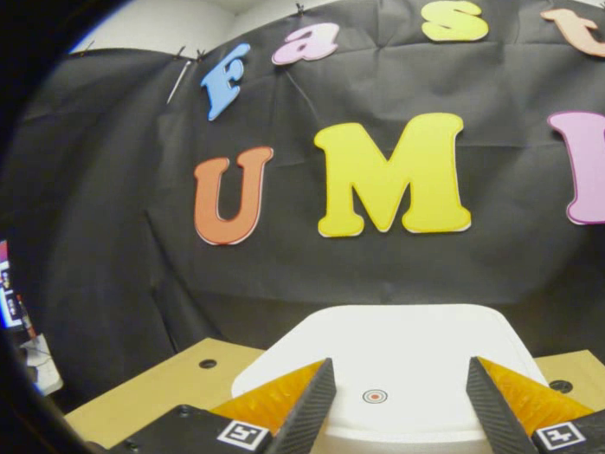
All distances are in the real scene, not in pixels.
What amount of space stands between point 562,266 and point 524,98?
17.88 inches

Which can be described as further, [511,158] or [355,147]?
[355,147]

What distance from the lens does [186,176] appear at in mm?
924

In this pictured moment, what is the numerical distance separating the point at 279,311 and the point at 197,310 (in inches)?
15.07

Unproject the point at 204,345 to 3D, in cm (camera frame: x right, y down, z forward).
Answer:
(-37.2, 42.3, 82.7)

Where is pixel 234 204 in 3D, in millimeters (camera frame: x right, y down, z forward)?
(-209, -76, 808)

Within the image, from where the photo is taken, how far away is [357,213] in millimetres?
627

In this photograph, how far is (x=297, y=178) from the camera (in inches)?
28.01

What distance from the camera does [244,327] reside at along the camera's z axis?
2.611 feet

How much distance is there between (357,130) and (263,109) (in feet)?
1.15

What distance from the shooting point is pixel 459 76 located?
0.51 metres

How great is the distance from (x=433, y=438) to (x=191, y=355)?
0.86 metres

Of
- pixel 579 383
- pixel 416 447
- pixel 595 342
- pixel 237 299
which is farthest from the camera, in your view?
pixel 237 299

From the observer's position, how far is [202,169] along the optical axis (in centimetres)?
89.3

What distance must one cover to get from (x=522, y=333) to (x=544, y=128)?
54.1 centimetres

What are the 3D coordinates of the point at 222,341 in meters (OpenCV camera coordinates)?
(-0.305, 0.416, 0.848)

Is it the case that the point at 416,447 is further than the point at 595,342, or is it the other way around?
the point at 595,342

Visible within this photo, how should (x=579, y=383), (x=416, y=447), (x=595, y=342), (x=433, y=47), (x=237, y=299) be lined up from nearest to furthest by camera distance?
(x=416, y=447)
(x=579, y=383)
(x=595, y=342)
(x=433, y=47)
(x=237, y=299)

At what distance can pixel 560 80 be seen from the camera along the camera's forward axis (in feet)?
1.14

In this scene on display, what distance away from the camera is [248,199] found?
0.78m

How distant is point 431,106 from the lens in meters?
0.54

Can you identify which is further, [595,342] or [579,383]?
[595,342]

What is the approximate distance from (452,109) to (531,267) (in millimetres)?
442
